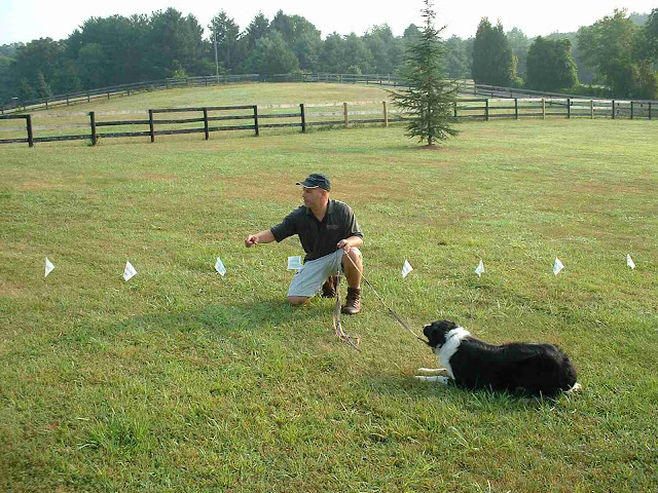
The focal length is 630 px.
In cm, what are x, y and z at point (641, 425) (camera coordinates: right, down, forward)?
(174, 100, 349)

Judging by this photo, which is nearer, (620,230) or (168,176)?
(620,230)

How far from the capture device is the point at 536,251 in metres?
7.34

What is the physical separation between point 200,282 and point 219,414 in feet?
8.83

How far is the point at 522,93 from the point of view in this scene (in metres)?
49.0

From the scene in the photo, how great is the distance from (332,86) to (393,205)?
4950 cm

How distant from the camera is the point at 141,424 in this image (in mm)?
3527

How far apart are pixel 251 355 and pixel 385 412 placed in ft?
4.05

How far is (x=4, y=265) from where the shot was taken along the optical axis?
22.1ft

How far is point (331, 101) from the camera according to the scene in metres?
43.8

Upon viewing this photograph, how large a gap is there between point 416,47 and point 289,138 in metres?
5.45

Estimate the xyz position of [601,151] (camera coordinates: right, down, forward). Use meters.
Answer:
(7.84, -2.73, 18.00)

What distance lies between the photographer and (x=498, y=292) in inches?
232

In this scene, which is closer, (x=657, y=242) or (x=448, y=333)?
(x=448, y=333)

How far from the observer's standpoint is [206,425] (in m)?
3.57

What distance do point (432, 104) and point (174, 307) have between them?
15280mm

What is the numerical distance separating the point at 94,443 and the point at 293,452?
3.56 ft

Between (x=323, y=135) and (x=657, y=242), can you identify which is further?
(x=323, y=135)

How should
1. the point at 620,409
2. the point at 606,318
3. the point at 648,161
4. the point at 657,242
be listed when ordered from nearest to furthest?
the point at 620,409, the point at 606,318, the point at 657,242, the point at 648,161

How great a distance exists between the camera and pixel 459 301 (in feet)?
18.6

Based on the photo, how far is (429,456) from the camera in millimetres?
3262

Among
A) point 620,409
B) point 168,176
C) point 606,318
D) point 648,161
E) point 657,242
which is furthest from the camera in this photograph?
point 648,161

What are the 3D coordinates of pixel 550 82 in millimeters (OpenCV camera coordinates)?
(19949, -14765, 56406)
